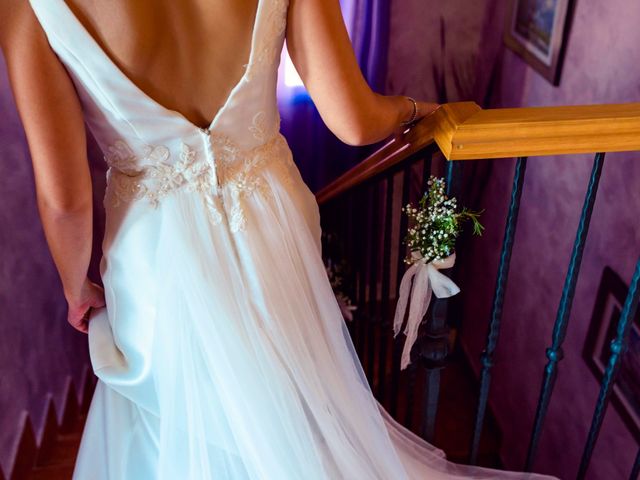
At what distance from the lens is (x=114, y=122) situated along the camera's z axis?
4.31ft

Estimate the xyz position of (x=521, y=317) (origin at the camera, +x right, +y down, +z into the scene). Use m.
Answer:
(1.08, 0.41, 3.53)

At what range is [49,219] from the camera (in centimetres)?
138

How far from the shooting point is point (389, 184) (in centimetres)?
182

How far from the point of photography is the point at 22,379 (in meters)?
2.45

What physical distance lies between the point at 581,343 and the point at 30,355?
7.68 feet

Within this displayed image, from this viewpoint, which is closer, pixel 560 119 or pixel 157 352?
pixel 560 119

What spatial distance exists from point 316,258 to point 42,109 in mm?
667

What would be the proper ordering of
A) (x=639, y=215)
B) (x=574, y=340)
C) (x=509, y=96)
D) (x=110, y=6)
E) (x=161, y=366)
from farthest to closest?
(x=509, y=96) > (x=574, y=340) > (x=639, y=215) > (x=161, y=366) > (x=110, y=6)

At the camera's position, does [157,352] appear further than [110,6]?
Yes

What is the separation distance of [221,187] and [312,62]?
1.08 ft

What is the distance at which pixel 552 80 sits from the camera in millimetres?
3027

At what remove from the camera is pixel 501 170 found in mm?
3742

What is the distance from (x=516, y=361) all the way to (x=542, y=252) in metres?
0.74

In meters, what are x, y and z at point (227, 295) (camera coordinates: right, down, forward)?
(-0.20, 0.12, 1.40)

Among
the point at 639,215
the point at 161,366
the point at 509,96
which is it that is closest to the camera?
the point at 161,366

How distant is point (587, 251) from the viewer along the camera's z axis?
282 cm

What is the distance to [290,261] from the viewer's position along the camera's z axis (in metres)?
1.50

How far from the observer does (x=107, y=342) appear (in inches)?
62.6

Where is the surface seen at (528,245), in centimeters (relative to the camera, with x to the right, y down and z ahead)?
(107, 3, 338)

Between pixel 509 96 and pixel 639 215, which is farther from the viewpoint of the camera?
pixel 509 96

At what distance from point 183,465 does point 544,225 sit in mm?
2340

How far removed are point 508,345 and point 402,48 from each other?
70.3 inches
